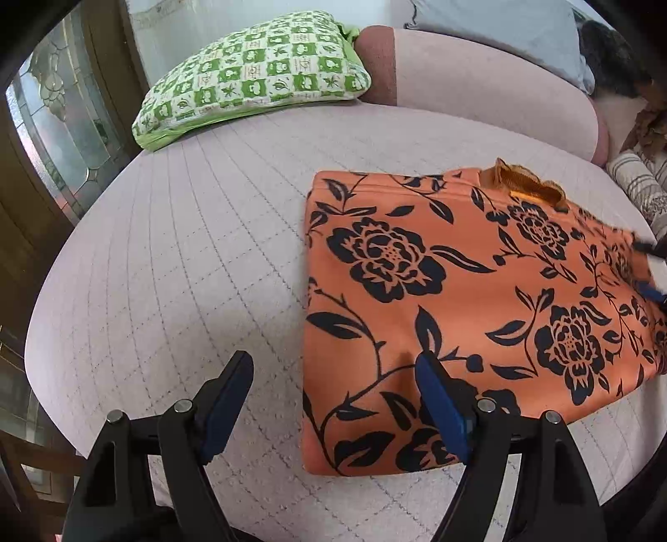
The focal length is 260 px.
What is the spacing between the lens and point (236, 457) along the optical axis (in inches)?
4.77

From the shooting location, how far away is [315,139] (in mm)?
341

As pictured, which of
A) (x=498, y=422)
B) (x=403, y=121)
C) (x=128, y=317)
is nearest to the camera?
(x=498, y=422)

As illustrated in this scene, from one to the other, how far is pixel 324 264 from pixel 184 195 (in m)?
0.254

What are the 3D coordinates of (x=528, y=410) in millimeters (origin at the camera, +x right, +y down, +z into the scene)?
(112, 71, 101)

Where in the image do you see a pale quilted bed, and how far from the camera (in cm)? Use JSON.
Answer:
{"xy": [188, 250], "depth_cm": 22.1}

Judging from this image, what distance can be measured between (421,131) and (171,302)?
429 mm

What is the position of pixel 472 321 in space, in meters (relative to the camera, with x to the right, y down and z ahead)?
(0.086, 0.022, 0.140)

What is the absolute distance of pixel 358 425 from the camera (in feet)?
0.356

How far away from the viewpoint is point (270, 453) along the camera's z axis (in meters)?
0.124

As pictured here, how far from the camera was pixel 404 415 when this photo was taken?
0.365 feet

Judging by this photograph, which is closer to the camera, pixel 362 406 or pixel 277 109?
pixel 362 406

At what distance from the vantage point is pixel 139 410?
0.134 meters

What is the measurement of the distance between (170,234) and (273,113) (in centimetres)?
35.4

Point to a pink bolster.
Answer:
(479,84)

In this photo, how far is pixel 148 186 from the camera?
326 millimetres

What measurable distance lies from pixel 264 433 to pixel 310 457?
4.0 cm

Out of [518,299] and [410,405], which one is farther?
[518,299]

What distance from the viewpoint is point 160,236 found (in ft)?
0.786

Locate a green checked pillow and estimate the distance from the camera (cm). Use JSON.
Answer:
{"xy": [259, 71], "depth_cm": 34.3}
